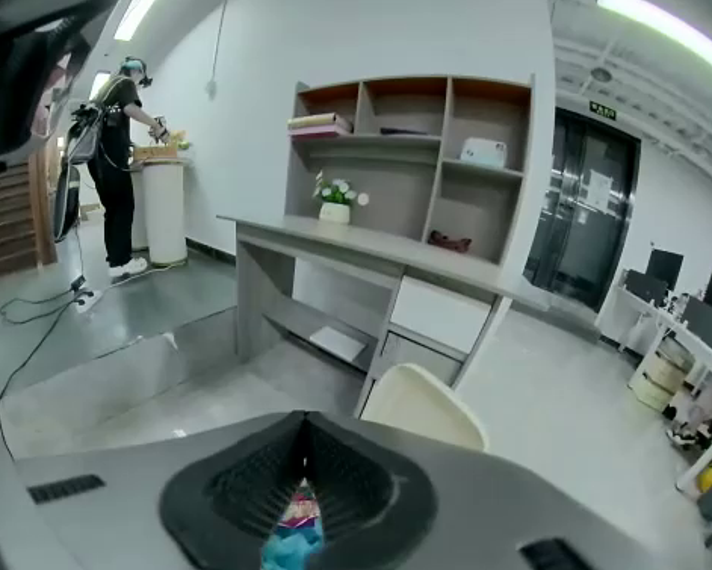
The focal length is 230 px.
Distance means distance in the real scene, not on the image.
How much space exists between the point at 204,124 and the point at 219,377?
1.81 metres

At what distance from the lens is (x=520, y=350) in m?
1.84

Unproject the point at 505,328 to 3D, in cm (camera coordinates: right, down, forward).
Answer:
(156.6, 42.0, 219.9)

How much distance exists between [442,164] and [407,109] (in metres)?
0.29

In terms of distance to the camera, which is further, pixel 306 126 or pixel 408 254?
pixel 306 126

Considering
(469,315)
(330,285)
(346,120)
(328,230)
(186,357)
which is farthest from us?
(330,285)

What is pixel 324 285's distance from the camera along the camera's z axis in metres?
1.14

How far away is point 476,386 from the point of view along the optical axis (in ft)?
4.18

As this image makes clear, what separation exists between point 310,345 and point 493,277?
1042 millimetres

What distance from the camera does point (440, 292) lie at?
49.8 centimetres

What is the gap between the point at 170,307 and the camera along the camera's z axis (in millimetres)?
850

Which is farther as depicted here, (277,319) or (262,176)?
(262,176)

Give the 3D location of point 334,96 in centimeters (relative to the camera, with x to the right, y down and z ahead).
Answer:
(-5.7, -80.5, 83.0)

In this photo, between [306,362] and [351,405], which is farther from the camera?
[306,362]

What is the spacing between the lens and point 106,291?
0.82 metres

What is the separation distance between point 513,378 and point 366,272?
1.53 m

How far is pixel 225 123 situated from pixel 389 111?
1154 mm

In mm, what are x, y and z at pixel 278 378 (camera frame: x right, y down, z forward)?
(-357, 446, 976)

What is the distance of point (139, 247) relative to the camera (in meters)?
1.54

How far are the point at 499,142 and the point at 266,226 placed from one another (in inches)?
29.92

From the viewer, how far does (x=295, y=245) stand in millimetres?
651

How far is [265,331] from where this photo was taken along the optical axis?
1.07 metres

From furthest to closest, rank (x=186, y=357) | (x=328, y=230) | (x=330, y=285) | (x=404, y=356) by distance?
(x=330, y=285) → (x=186, y=357) → (x=328, y=230) → (x=404, y=356)
